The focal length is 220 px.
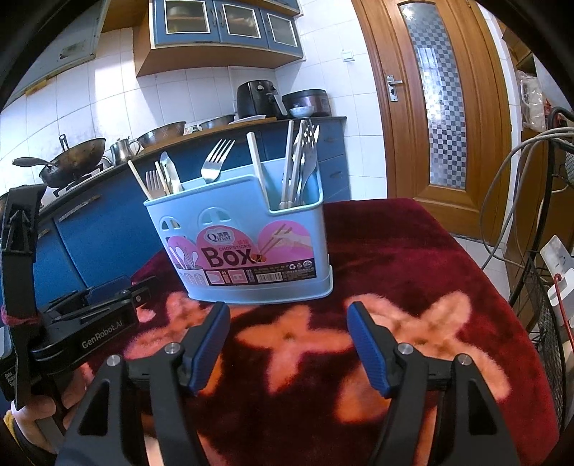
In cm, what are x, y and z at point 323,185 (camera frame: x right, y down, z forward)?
(21.6, -38.8, 129.7)

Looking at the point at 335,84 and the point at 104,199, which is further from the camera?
the point at 335,84

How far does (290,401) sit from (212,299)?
16.5 cm

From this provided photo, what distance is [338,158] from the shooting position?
1.373 m

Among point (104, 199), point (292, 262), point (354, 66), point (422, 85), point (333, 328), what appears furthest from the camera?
point (354, 66)

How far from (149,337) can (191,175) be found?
61.3 cm

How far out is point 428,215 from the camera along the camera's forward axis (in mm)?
351

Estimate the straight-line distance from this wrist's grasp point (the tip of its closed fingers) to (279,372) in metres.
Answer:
0.066

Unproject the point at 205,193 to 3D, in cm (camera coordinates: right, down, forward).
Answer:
(-7.3, -5.0, 18.2)

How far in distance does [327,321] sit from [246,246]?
104 mm

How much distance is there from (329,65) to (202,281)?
1643 mm

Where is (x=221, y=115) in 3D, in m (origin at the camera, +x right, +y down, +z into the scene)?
(-0.426, -0.862, 1.184)

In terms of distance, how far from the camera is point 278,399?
0.437 feet

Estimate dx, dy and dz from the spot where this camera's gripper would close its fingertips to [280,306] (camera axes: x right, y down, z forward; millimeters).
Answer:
(-9, 24, 100)

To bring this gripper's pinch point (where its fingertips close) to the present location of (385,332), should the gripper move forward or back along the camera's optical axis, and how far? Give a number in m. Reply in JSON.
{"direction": "back", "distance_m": 0.045}

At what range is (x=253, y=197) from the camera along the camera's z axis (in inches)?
7.10

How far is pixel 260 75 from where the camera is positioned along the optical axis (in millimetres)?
1295

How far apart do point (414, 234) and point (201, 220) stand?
0.988 ft

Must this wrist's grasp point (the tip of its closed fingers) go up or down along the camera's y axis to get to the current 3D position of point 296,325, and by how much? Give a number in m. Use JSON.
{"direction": "down", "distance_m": 0.035}

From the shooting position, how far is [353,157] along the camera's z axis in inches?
56.74

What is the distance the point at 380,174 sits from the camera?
4.525 ft

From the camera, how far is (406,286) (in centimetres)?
21.5

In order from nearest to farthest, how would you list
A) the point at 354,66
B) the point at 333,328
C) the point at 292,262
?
1. the point at 333,328
2. the point at 292,262
3. the point at 354,66

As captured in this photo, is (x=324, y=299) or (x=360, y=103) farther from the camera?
(x=360, y=103)

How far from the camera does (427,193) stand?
121.1cm

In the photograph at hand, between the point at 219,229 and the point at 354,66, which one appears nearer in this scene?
the point at 219,229
